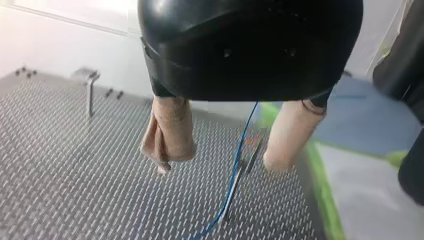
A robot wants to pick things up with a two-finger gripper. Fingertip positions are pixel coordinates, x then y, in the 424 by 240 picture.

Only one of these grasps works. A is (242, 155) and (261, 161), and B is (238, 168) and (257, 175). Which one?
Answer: A

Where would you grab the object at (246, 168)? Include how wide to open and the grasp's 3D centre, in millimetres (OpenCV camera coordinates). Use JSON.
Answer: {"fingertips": [[243, 155], [261, 162]], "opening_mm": 32, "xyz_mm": [61, 48, 496]}

